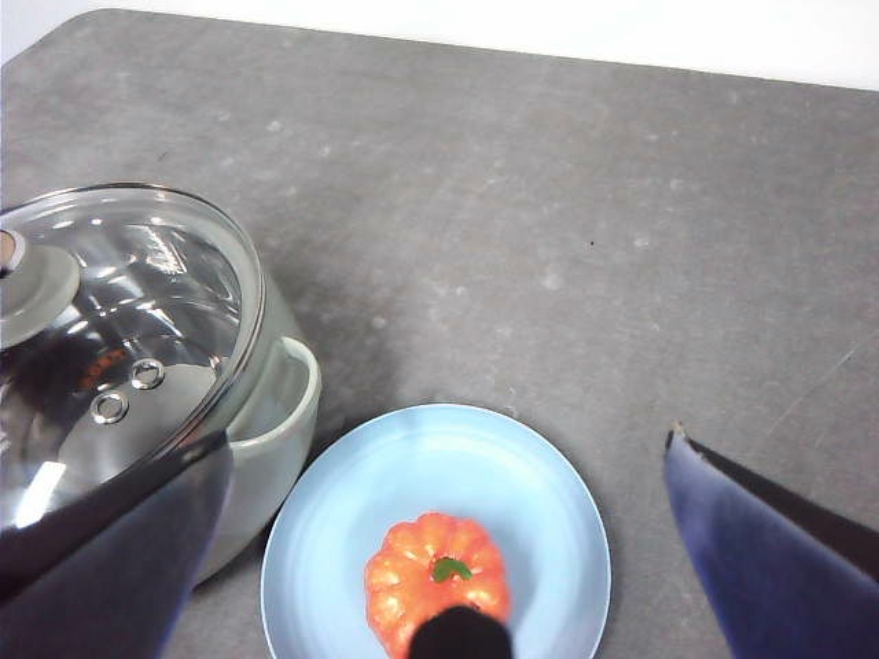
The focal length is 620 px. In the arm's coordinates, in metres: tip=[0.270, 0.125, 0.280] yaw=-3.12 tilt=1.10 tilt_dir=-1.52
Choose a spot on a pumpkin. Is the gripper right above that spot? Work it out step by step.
Pumpkin: at (436, 585)
Spot straight below the gripper: below the image
Offset right in the image ≈ -0.014 m
Offset up in the image ≈ 0.041 m
Image right, in the arm's axes = (cos(yaw), sin(yaw)) = (cos(-3.12), sin(-3.12)) = (-1.000, -0.022)
Image up, in the arm's axes = (-sin(yaw), cos(yaw)) = (0.022, -1.000)
Move = offset right * image right + offset up * image up = -0.014 * (-1.000, -0.022) + 0.041 * (0.022, -1.000) = (0.015, -0.041) m
Target = tip + move = (0.270, 0.125) + (0.015, -0.041) = (0.285, 0.084) m
Length of the move = sqrt(0.015^2 + (-0.041)^2) = 0.044 m
Lined up (within 0.02 m)? 0.044 >= 0.02, so no
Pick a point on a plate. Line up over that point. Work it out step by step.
Plate: at (534, 479)
Spot straight below the gripper: below the image
Offset right in the image ≈ 0.045 m
Offset up in the image ≈ 0.120 m
Image right, in the arm's axes = (cos(yaw), sin(yaw)) = (cos(-3.12), sin(-3.12)) = (-1.000, -0.022)
Image up, in the arm's axes = (-sin(yaw), cos(yaw)) = (0.022, -1.000)
Move = offset right * image right + offset up * image up = 0.045 * (-1.000, -0.022) + 0.120 * (0.022, -1.000) = (-0.042, -0.121) m
Target = tip + move = (0.270, 0.125) + (-0.042, -0.121) = (0.228, 0.004) m
Length of the move = sqrt((-0.042)^2 + (-0.121)^2) = 0.128 m
Lined up before moving (within 0.02 m)? 0.128 >= 0.02, so no
